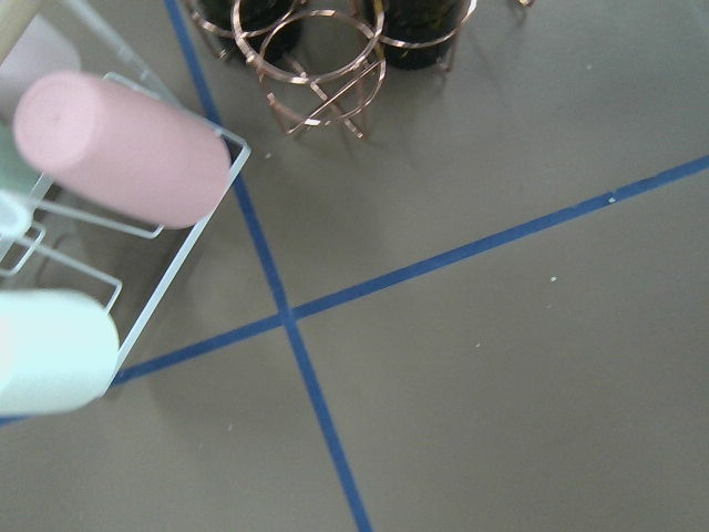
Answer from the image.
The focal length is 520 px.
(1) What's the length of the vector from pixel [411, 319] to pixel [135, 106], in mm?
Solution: 229
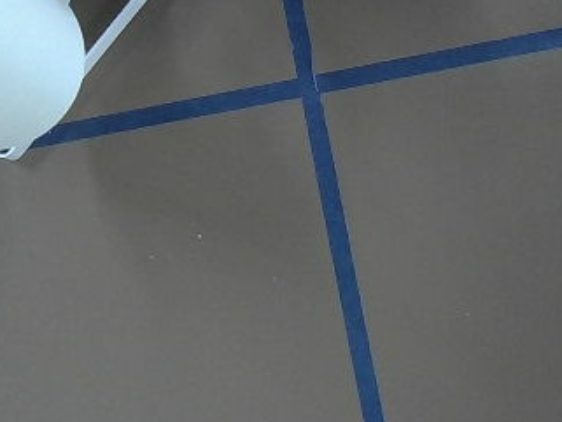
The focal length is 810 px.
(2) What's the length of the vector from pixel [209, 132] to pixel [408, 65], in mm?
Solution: 105
